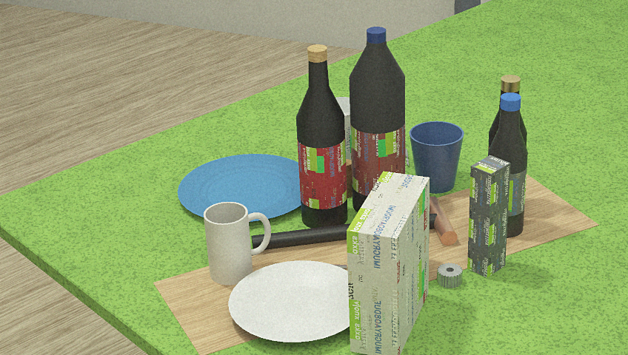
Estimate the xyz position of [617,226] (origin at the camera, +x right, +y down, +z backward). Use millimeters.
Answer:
(482, 78, -1701)

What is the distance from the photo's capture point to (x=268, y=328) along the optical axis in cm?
149.8

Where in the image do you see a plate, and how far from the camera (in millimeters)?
[244, 184], 1865 millimeters

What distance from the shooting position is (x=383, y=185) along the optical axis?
1.455 meters

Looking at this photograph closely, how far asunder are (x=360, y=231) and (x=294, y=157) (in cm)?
61.5

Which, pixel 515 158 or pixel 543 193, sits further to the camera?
pixel 543 193

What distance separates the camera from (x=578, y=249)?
164.9cm

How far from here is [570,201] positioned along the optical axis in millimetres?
1775

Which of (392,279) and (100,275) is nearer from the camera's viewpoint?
(392,279)

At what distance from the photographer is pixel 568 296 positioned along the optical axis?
154.3 centimetres

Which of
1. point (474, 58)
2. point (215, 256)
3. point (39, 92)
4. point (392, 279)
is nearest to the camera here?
point (392, 279)

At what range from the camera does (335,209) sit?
5.632 ft

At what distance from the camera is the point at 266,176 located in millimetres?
1887

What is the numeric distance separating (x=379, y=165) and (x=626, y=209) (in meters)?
0.414

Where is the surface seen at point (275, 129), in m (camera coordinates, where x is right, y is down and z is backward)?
(-0.073, -0.093, -2.057)

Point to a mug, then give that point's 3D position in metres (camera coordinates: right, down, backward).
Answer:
[231,241], at (-0.121, 0.094, -1.567)

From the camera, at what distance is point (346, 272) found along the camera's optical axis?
1583mm

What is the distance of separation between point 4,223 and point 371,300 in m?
0.717

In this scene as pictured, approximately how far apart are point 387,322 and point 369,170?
36.7 centimetres
